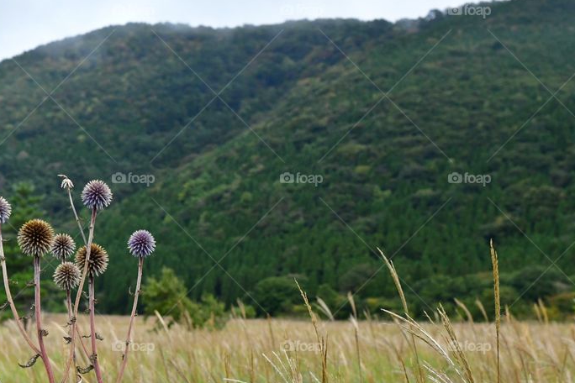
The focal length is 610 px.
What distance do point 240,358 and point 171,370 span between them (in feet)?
2.52

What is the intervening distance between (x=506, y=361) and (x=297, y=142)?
68999mm

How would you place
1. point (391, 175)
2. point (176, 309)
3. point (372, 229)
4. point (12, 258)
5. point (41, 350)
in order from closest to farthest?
1. point (41, 350)
2. point (176, 309)
3. point (12, 258)
4. point (372, 229)
5. point (391, 175)

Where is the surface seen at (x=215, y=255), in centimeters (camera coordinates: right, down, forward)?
(-554, 496, 4716)

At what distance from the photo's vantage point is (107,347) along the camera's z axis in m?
7.36

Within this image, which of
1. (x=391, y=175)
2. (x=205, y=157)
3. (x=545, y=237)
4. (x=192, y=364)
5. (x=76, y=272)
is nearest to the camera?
(x=76, y=272)

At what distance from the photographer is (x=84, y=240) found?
1603mm

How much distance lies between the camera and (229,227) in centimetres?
5383

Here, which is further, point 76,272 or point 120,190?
point 120,190

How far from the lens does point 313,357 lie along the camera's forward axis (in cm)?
565

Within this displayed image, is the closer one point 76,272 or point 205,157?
point 76,272

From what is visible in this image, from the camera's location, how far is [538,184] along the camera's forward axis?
177ft

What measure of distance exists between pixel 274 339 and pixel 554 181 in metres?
55.9

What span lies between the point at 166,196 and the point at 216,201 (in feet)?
28.1

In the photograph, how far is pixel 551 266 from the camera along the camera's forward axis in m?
36.7

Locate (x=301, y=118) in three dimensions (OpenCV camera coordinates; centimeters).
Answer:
(179, -939, 7928)

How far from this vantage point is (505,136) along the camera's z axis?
214 feet

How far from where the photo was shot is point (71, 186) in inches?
64.4

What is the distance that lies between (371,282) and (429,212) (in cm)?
1695

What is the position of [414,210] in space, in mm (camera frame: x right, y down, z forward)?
(10892, 1622, 52440)

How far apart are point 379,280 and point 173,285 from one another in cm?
2203

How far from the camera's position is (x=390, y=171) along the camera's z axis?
2489 inches
